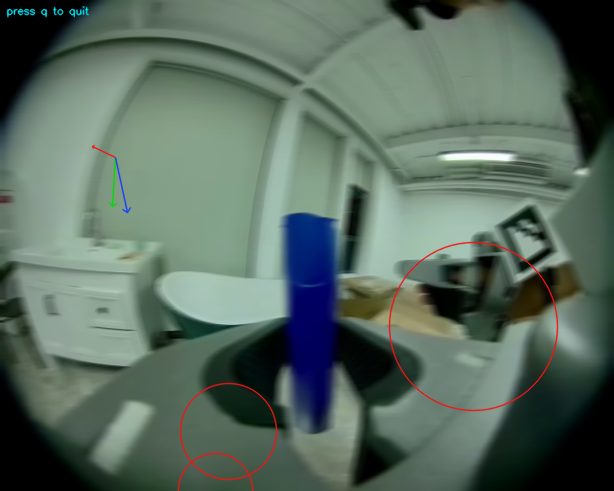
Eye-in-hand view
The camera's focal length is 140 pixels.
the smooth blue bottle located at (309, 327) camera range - 0.09 metres.
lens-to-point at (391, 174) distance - 2.57 metres.
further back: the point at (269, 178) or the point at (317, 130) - The point at (317, 130).
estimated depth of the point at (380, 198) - 2.35 metres.
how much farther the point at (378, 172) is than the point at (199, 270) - 1.15 metres.
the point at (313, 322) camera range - 0.09 metres.
